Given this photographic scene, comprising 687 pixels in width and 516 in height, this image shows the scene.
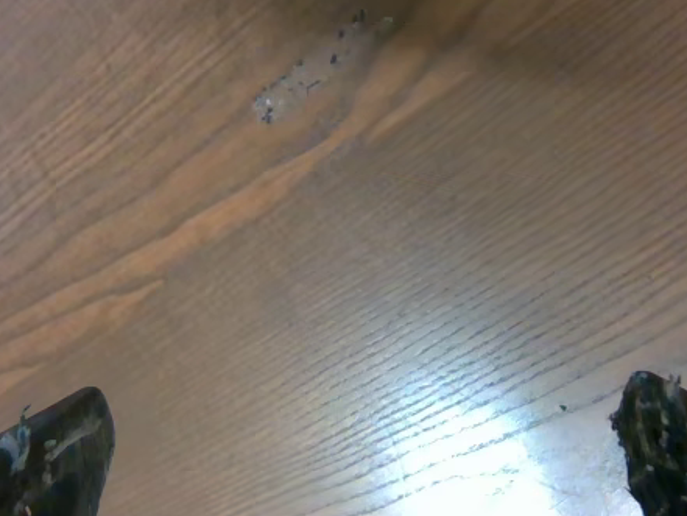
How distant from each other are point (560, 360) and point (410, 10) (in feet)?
0.596

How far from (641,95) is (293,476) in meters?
0.259

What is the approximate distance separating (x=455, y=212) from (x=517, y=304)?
0.054 meters

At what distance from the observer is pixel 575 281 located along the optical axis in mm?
236

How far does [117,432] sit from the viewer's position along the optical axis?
1.007ft

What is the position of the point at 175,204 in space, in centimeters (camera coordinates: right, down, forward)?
(-9.2, -2.9, 27.7)

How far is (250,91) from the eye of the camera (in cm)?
25.8

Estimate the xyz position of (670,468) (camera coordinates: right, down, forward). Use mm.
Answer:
(53, 34, 81)

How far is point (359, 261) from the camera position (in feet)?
0.846

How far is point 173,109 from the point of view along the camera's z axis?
270 mm

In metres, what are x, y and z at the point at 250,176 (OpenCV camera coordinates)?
(-0.049, -0.042, 0.265)

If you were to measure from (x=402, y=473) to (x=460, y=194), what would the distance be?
0.490 ft

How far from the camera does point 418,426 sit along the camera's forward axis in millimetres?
263

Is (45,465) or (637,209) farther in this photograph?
(637,209)

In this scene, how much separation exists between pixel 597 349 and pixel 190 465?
0.232 metres

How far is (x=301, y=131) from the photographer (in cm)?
25.5

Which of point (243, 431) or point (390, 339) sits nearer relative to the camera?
point (390, 339)

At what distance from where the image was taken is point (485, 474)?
259 millimetres

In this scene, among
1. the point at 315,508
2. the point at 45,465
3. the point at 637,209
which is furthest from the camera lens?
the point at 315,508

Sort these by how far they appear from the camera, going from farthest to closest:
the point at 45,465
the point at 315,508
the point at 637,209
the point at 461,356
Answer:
the point at 315,508, the point at 461,356, the point at 637,209, the point at 45,465

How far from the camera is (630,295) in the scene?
0.231m

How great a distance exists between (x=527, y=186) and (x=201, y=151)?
16.7 centimetres

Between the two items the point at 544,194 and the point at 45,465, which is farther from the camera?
the point at 544,194
